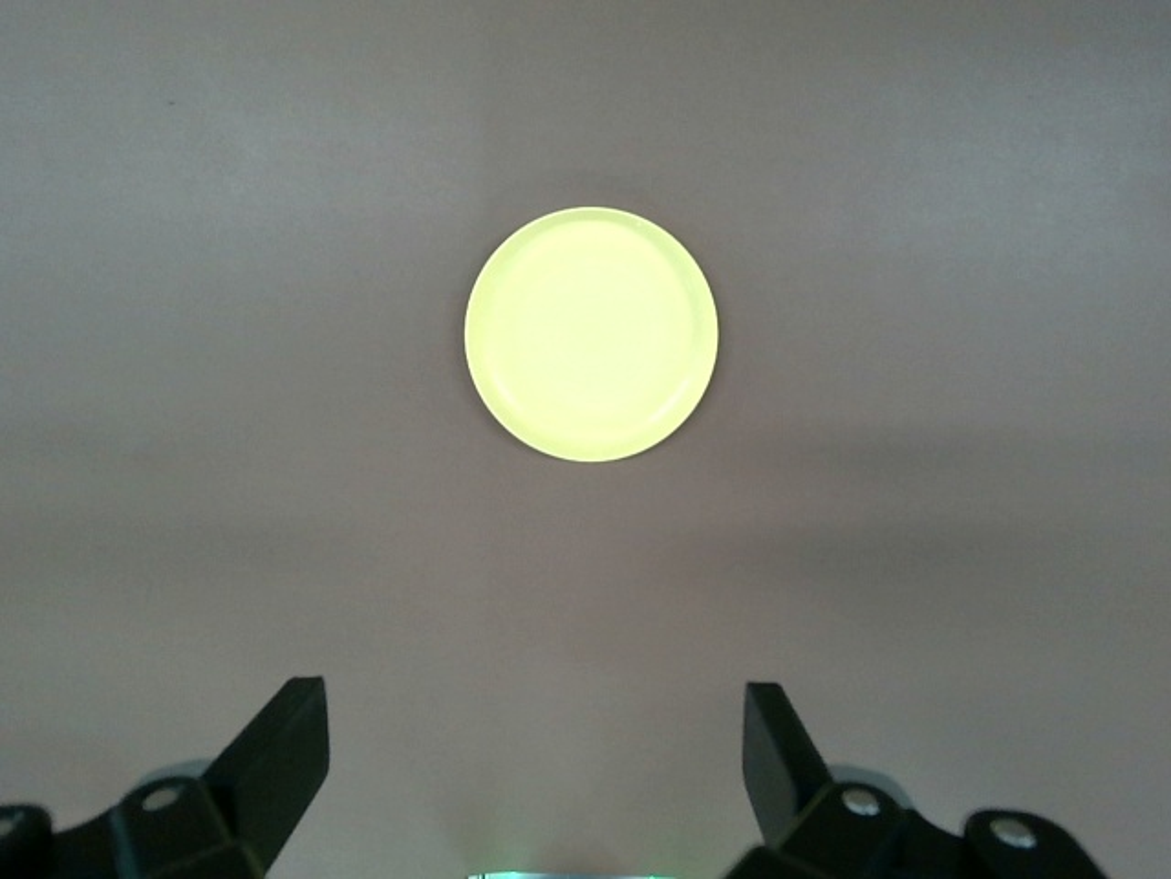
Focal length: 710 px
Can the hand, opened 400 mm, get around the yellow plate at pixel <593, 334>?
yes
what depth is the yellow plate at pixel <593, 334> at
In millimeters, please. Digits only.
530
